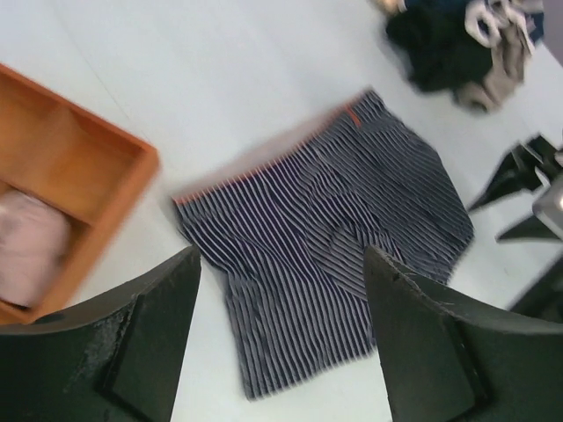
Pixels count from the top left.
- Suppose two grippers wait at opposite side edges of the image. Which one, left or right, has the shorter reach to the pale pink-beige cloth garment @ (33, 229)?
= left
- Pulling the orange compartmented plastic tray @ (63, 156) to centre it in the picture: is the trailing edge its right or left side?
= left
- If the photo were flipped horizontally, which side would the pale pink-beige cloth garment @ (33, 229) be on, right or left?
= right
